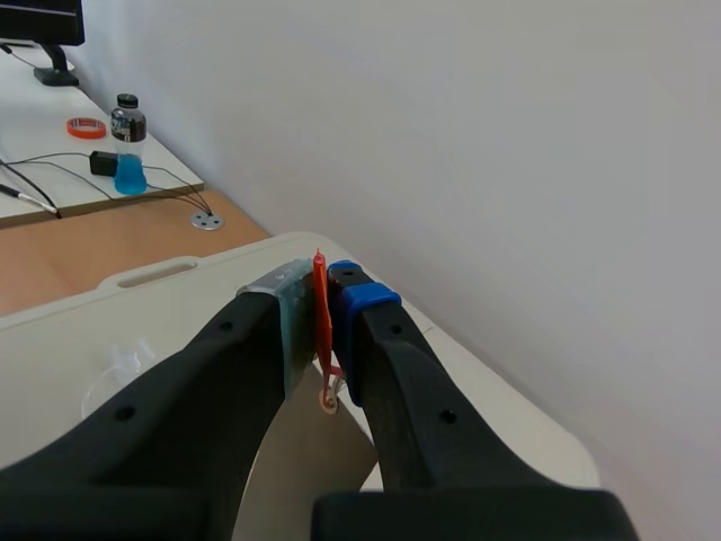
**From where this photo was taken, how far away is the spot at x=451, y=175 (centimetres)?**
Depth: 70.2 centimeters.

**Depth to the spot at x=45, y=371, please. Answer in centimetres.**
Looks like 42.4 centimeters.

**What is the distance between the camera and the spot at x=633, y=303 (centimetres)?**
The camera is 58.8 centimeters from the spot at x=633, y=303.

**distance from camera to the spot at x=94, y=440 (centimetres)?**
Its depth is about 5.8 centimeters.

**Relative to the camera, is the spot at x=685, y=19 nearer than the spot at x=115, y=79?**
Yes

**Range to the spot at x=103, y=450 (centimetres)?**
Estimated at 5.6 centimeters.

